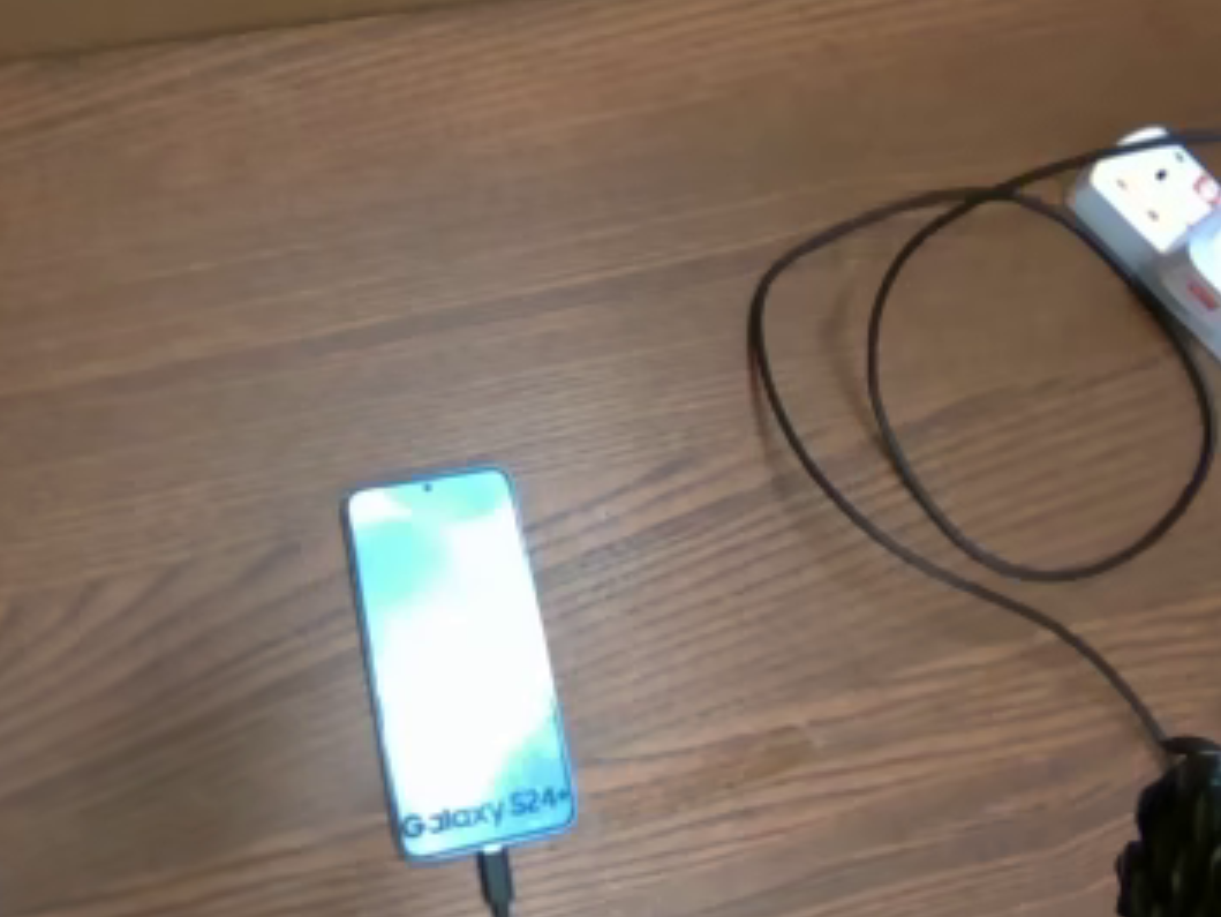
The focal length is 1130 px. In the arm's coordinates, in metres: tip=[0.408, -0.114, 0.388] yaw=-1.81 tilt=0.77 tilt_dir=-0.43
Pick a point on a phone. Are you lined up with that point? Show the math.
Phone: pixel (479, 783)
Spot straight below the gripper: (351, 792)
Offset right in the image ≈ 0.052 m
Offset up in the image ≈ 0.003 m
Image right, in the arm's axes = (cos(yaw), sin(yaw)) = (cos(-1.81), sin(-1.81)) = (-0.237, -0.972)
Image up, in the arm's axes = (-sin(yaw), cos(yaw)) = (0.972, -0.237)
Move = offset right · image right + offset up · image up = 0.052 · (-0.237, -0.972) + 0.003 · (0.972, -0.237) = (-0.009, -0.051) m
Target = tip + move = (0.408, -0.114) + (-0.009, -0.051) = (0.399, -0.165) m
Distance to move = √((-0.009)² + (-0.051)²) = 0.052 m
Lined up (within 0.02 m)? 0.052 ≥ 0.02, so no
